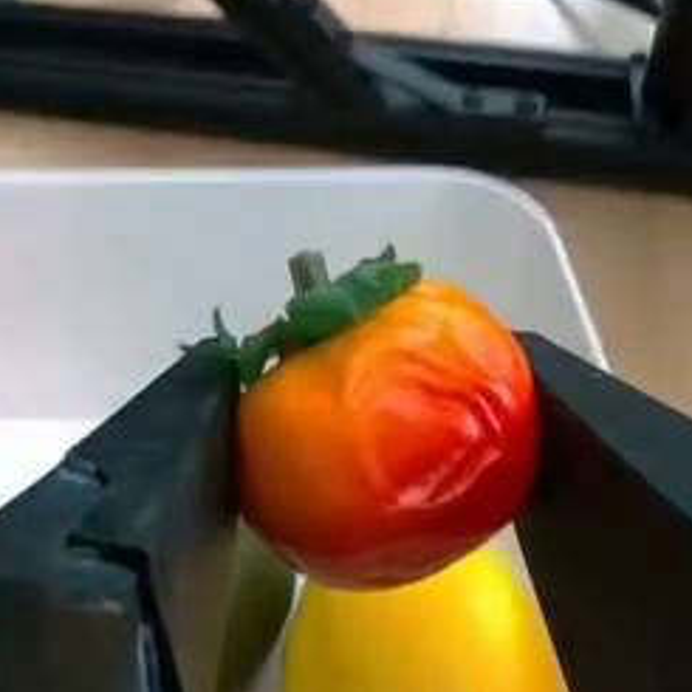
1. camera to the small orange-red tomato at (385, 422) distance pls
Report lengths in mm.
Measured from the camera, the small orange-red tomato at (385, 422) is 88 mm away.
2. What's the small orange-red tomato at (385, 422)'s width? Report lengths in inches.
The real-world width of the small orange-red tomato at (385, 422) is close to 1.2 in.
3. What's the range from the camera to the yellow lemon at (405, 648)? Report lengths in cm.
From the viewpoint of this photo, the yellow lemon at (405, 648) is 15.3 cm away.
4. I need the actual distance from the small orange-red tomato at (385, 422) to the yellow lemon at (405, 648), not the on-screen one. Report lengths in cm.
The vector from the small orange-red tomato at (385, 422) to the yellow lemon at (405, 648) has a length of 8.4 cm.
